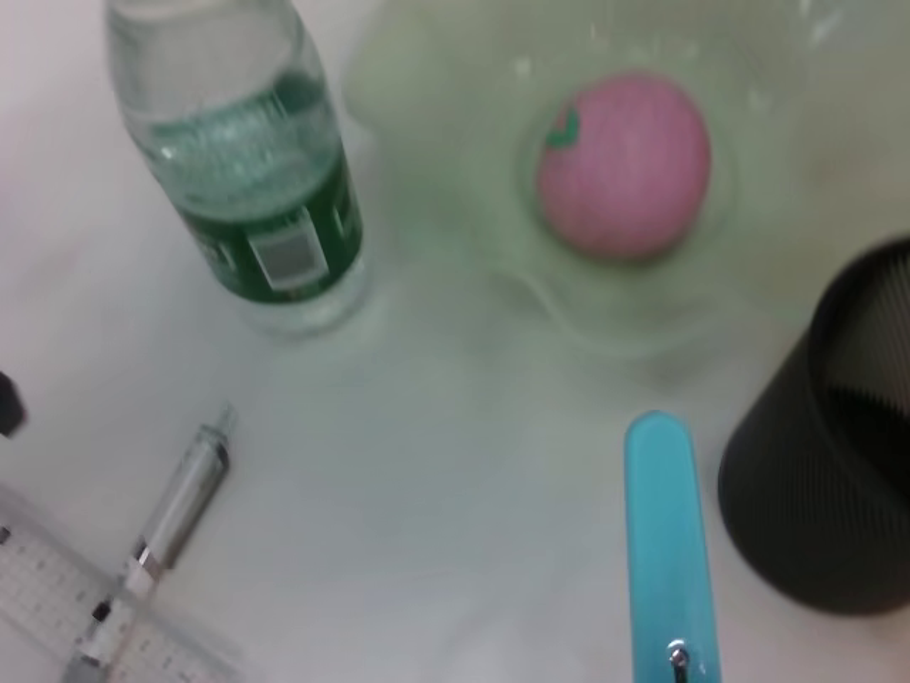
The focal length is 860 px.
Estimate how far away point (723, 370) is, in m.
0.324
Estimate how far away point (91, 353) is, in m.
0.337
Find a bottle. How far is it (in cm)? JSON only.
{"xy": [258, 171], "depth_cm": 25.0}
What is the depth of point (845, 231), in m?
0.335
